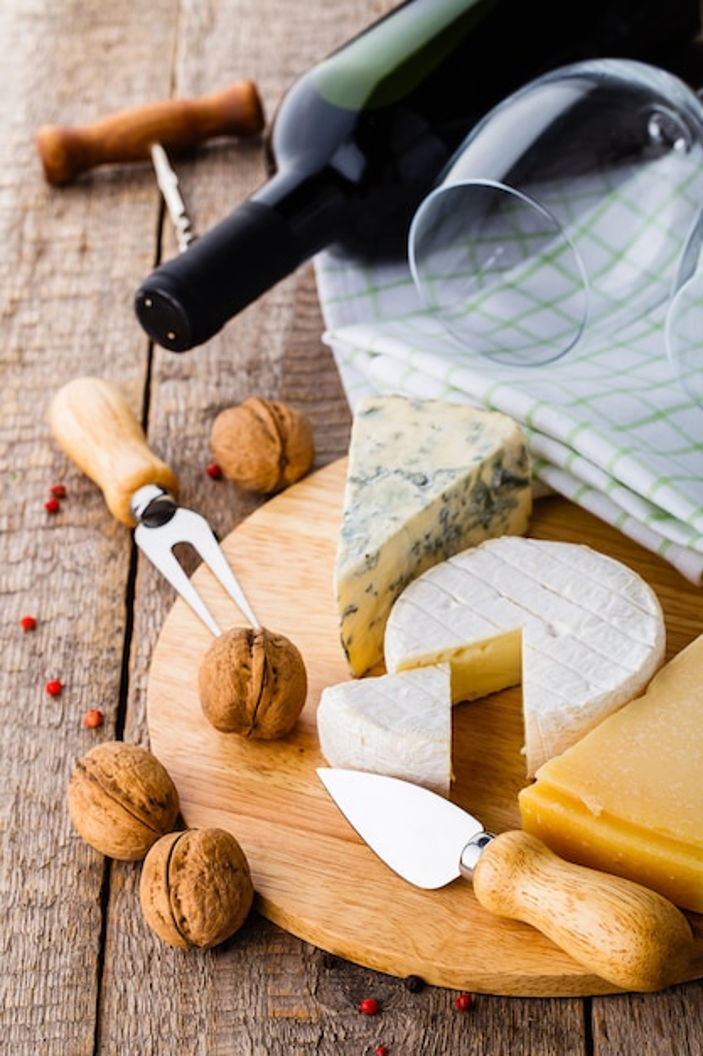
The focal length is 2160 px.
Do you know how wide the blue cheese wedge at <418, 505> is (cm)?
6.9 centimeters

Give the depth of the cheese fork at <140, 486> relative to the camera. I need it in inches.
33.4 inches

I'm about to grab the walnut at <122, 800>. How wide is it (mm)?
40 millimeters

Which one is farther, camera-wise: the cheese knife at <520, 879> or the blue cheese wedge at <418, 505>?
The blue cheese wedge

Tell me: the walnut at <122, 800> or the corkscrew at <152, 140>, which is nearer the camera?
The walnut

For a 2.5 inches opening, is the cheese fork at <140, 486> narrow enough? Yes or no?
Yes

